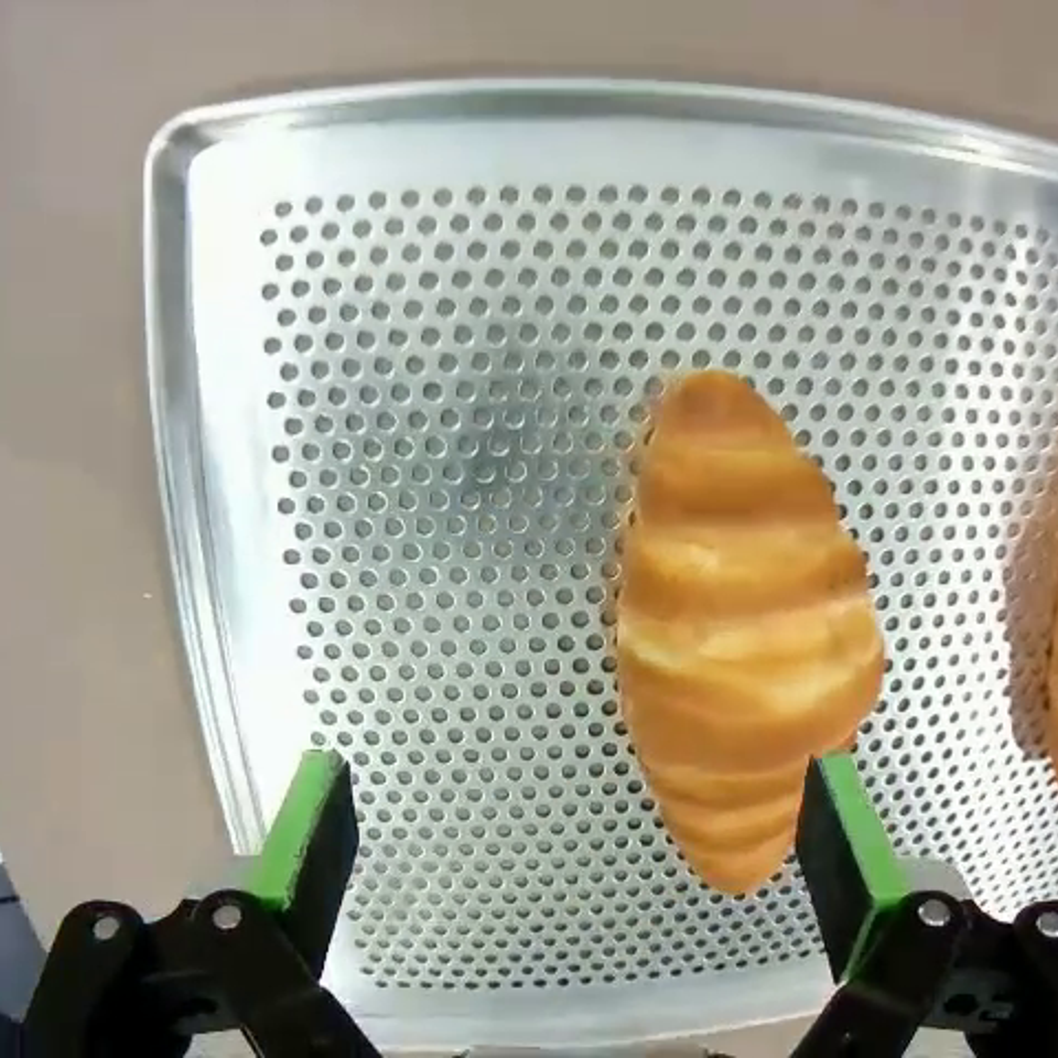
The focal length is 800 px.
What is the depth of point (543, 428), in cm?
20.1
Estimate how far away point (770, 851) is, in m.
0.205
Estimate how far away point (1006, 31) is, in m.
0.177
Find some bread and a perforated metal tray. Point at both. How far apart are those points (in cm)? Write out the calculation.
Bread: pixel (748, 638), depth ≈ 17.5 cm
Perforated metal tray: pixel (430, 296), depth ≈ 18.9 cm
Gap in the image plane ≈ 11.1 cm
Depth gap = 18.9 - 17.5 = 1.4 cm
Distance = √(gap in the image plane² + depth gap²) = √(11.1² + 1.4²) = 11.2 cm
